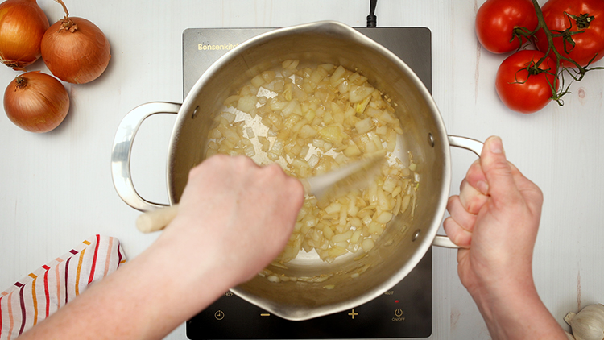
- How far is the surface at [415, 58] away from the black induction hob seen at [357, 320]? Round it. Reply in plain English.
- About 30 centimetres.
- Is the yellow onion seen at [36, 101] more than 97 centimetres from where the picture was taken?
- No.
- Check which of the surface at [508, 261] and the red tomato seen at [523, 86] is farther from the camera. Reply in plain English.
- I'd go with the red tomato seen at [523, 86].
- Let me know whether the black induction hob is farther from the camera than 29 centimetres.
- Yes.
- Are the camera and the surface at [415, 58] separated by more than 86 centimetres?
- No.
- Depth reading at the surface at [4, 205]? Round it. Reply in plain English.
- About 50 centimetres from the camera.
